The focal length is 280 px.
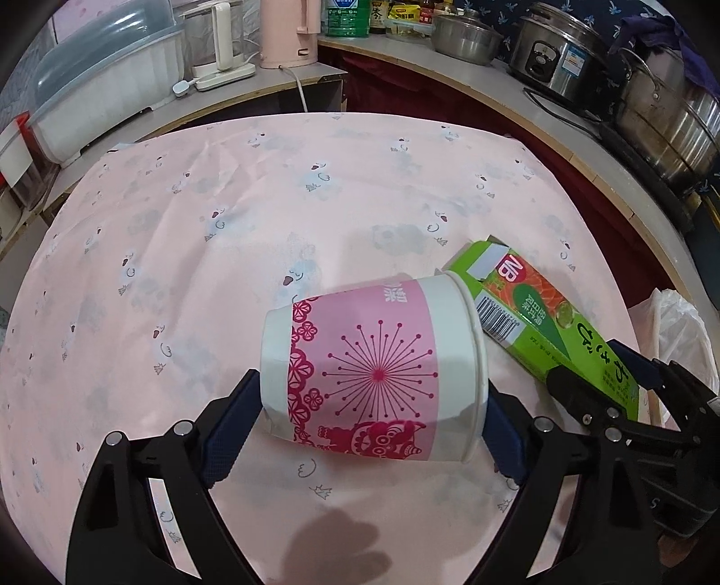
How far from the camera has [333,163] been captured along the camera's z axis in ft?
0.732

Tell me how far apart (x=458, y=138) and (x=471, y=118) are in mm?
199

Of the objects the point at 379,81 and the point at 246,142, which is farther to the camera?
the point at 379,81

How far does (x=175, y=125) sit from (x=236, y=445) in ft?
1.723

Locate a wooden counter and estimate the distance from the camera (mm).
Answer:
[517, 85], 413 mm

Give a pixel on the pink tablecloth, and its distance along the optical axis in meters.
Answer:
[269,216], 0.188 meters

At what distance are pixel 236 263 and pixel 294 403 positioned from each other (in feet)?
0.356

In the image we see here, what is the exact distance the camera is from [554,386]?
11.9cm

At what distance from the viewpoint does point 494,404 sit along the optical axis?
0.272ft

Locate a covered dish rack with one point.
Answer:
(107, 90)

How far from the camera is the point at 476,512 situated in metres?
0.099

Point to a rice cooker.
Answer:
[558,49]

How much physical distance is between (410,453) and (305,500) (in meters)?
0.058

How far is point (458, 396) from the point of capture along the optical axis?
0.292 ft

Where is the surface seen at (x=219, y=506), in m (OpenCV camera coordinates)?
(-0.070, 0.106, 0.093)

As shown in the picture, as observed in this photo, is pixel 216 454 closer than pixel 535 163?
Yes

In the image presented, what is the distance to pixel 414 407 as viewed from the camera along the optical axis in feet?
0.296

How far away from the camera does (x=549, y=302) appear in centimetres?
14.0

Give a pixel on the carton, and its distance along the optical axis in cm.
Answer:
(540, 324), 13.2 cm

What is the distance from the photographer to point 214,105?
36.8 cm

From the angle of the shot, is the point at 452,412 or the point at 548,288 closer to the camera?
the point at 452,412

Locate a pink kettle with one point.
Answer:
(290, 32)

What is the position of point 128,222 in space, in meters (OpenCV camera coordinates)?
(-0.215, -0.064, 0.183)
